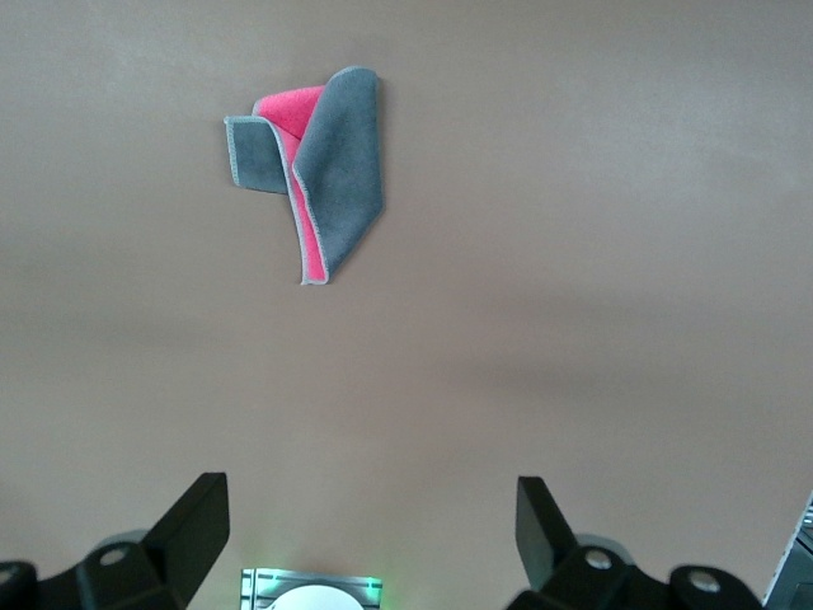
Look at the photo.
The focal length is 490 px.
Question: Moving forward 500 mm along where it's aimed, does the hand stay short of the towel at 306,145?
Answer: no

Question: how far should the hand go to the side and up or down to be in front of the towel at 306,145
Answer: left 90 mm, up 183 mm

